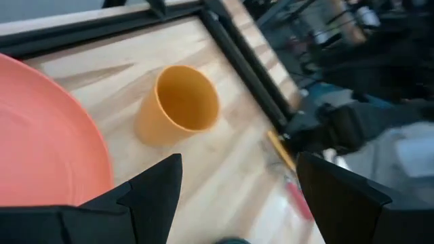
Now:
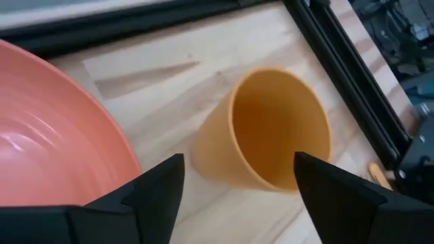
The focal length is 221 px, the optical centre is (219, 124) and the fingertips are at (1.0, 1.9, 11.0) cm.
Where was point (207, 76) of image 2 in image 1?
[141, 74]
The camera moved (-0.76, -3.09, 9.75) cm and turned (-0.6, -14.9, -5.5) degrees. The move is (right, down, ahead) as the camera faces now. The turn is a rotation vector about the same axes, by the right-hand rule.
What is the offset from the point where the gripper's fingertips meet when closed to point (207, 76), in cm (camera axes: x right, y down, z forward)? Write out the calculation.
Match in image 1: (141, 74)
Lens distortion: small
Corrected for the turn = (141, 74) rotated by (0.6, 14.9, 5.5) degrees = (206, 70)
Shift in y = 70 - 76 = -6 px, too small to triangulate
Depth by eye ~ 23.9 cm
Right of the camera = (x - centre x) * depth / focal length = (207 - 219) * 23.9 / 221 = -1.3 cm
Down from the camera = (y - centre y) * depth / focal length = (76 - 124) * 23.9 / 221 = -5.2 cm
Offset = (right, down, depth) - fingertips = (-1.3, -5.2, 23.9) - (1.0, 1.9, 11.0) = (-2.3, -7.1, 12.9) cm
Is that point where the fingertips would close? no
